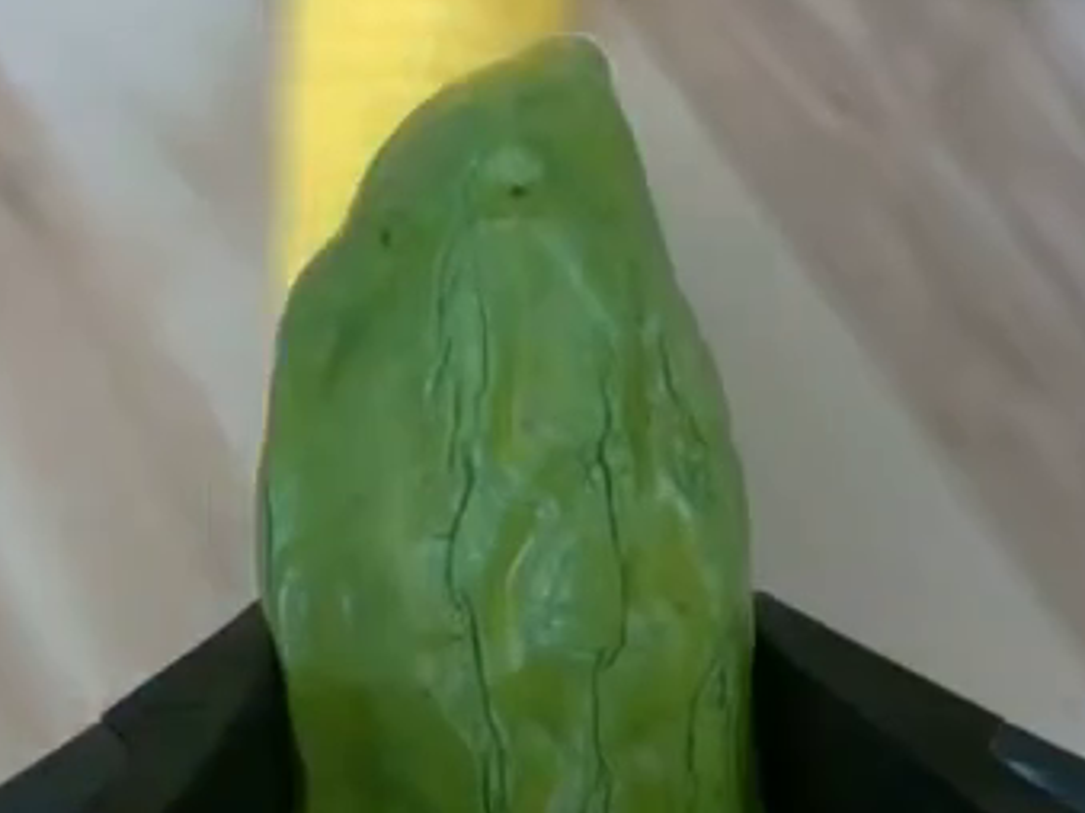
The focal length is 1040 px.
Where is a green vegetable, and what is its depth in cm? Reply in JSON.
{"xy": [513, 555], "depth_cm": 7.6}
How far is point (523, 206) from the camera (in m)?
0.082
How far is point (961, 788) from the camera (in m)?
0.064
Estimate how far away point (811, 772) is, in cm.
8.1
